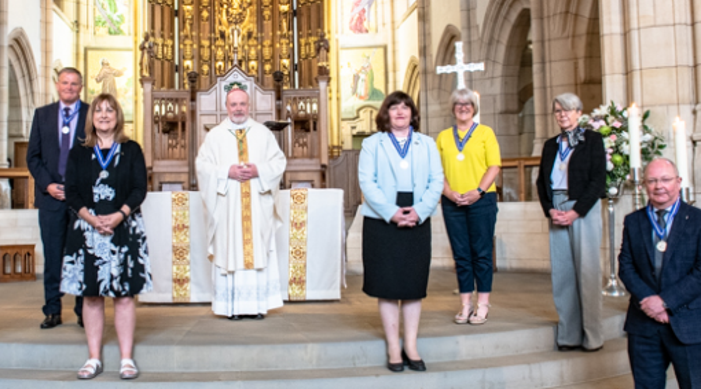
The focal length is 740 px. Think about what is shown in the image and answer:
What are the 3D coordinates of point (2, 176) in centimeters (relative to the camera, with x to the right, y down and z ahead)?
(-402, -21, 815)

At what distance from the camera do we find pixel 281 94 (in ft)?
37.1

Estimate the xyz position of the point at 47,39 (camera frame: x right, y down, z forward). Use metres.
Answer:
(-5.97, -3.07, 14.12)

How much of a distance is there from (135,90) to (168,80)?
1.35 m

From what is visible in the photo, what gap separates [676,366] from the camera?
3186 mm

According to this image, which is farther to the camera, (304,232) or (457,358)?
(304,232)

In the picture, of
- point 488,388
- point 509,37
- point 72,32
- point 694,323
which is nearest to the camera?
point 694,323

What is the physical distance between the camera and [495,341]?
13.6 feet

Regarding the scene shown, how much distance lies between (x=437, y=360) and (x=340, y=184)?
855 cm

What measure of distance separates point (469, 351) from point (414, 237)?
2.59ft

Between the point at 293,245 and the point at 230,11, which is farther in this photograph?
the point at 230,11

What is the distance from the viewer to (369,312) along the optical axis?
4996 millimetres

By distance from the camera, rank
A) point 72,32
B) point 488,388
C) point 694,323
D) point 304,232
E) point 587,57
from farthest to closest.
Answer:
point 72,32, point 587,57, point 304,232, point 488,388, point 694,323

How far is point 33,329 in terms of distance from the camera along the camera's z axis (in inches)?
163

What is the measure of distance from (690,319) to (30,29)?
13009 millimetres

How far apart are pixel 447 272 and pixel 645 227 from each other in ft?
17.1

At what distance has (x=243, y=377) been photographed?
11.5 ft

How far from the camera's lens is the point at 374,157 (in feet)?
12.3

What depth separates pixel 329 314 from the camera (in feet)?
16.1

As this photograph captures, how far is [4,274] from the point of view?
742 centimetres

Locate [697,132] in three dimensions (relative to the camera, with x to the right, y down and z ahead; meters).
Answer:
(2.94, -0.52, 6.79)

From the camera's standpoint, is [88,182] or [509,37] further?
[509,37]

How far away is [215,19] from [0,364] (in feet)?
53.5
